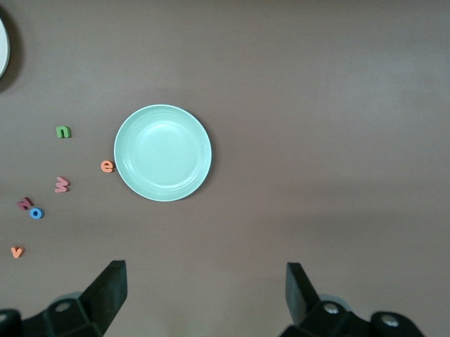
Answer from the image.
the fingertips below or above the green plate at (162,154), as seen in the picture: below
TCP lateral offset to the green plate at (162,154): 12.0 centimeters left
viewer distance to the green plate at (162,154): 57.5 centimeters
